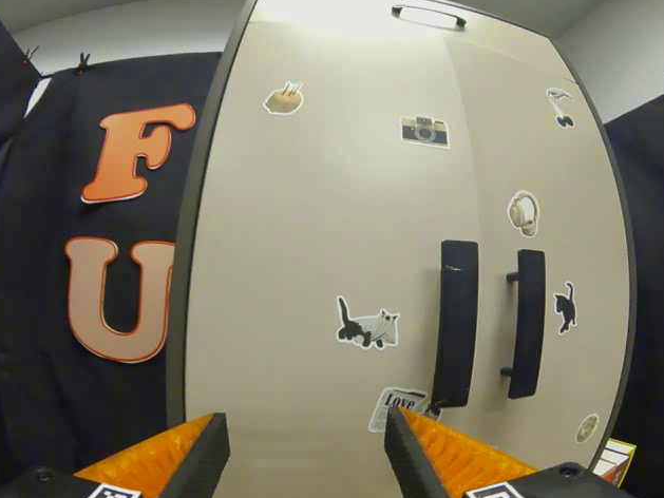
Looking through the camera, the spot at pixel (368, 418) is about 243 mm away.
Looking through the camera, the spot at pixel (177, 48) is about 875 mm away.
Looking through the camera, the spot at pixel (544, 237) is about 285 mm away.
